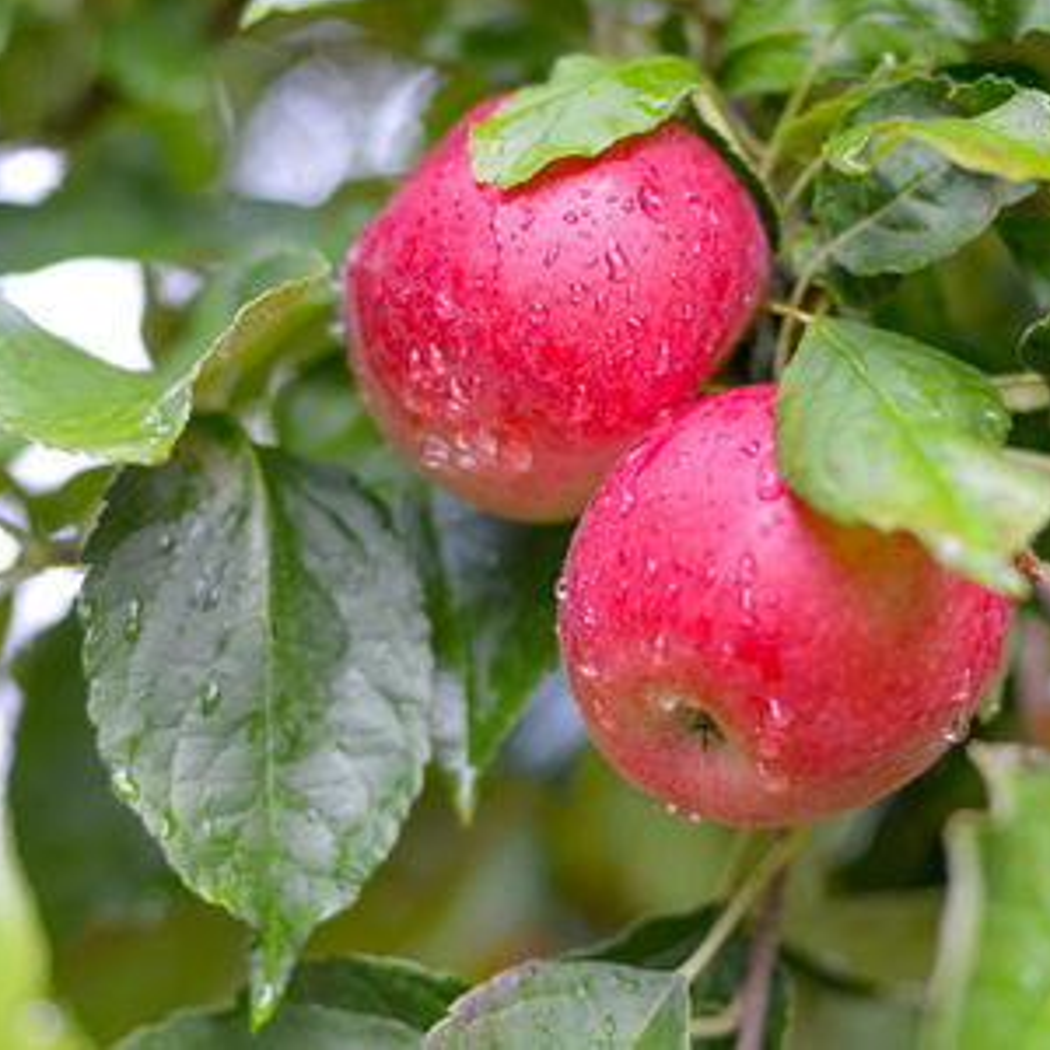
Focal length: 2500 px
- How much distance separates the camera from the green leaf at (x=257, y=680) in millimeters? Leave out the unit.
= 430
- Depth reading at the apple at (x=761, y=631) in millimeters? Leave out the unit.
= 375
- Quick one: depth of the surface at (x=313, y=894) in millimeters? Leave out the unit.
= 416
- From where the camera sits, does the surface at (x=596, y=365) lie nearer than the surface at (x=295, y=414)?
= yep
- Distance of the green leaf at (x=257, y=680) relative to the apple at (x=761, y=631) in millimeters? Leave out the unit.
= 99
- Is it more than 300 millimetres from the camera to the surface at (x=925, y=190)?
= yep
